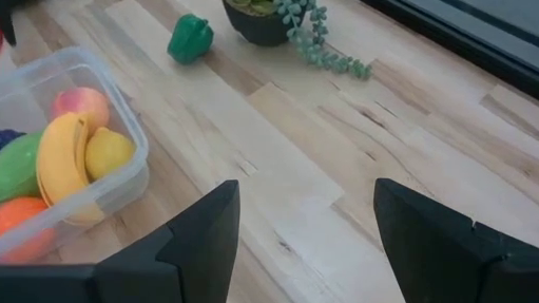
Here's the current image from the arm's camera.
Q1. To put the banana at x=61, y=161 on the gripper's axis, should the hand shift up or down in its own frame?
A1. Down

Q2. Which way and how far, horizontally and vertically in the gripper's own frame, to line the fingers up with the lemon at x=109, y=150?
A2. Left by 15.4 cm / down by 6.1 cm

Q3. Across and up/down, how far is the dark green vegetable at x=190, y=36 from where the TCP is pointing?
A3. Left by 10.6 cm / up by 2.3 cm

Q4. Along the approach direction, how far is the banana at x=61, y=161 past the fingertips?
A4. ~14.9 cm

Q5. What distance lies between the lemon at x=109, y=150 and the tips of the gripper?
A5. ~23.9 cm

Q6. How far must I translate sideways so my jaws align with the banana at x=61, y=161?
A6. Left by 18.1 cm

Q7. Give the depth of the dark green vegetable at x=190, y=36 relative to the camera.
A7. ~38.2 cm

